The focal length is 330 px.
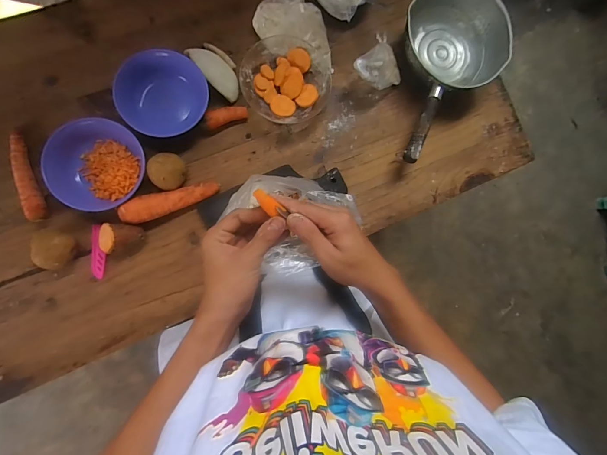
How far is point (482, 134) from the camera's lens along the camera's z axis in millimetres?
728

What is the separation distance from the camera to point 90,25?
1.974 ft

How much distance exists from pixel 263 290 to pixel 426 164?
17.80 inches

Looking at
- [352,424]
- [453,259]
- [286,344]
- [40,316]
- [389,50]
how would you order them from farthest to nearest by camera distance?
[453,259], [389,50], [40,316], [286,344], [352,424]

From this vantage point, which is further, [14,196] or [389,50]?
[389,50]

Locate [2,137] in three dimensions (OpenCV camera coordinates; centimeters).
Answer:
(-51.0, -15.4, 56.3)

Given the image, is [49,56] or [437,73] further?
[437,73]

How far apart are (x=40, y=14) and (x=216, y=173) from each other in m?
0.428

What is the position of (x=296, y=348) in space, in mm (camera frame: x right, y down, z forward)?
(-5, 98, 268)

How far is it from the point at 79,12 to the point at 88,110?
0.190 m

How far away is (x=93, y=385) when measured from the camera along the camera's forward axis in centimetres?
133.7

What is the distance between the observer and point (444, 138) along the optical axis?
710 millimetres

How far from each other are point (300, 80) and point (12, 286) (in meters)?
0.612

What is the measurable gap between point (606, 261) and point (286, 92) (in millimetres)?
2508

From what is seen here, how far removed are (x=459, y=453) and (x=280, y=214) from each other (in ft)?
0.787

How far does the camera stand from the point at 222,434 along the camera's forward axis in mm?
233

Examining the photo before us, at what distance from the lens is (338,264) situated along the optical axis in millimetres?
338

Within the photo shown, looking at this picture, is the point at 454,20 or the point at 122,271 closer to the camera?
the point at 122,271

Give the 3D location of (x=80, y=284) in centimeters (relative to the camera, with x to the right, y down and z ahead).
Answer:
(-37.3, 9.4, 55.8)

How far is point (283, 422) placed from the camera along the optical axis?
21.6 centimetres

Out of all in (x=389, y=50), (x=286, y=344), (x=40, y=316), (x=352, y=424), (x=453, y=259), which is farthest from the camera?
(x=453, y=259)

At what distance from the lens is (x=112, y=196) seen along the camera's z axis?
1.847 feet

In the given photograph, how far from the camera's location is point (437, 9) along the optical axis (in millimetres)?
704
